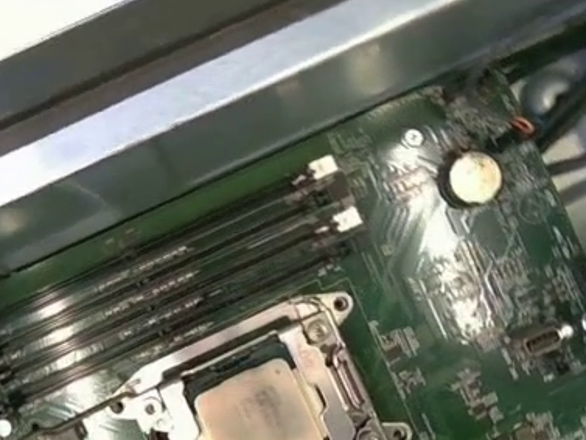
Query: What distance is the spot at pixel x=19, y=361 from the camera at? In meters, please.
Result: About 0.218m
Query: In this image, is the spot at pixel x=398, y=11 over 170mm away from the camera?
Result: No
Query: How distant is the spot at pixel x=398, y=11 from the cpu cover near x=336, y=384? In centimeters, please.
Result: About 16.5cm
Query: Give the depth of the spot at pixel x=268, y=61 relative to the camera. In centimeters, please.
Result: About 9.0cm
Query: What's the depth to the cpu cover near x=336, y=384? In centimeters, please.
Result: About 23.1cm
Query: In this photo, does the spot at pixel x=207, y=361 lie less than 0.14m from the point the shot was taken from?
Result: No
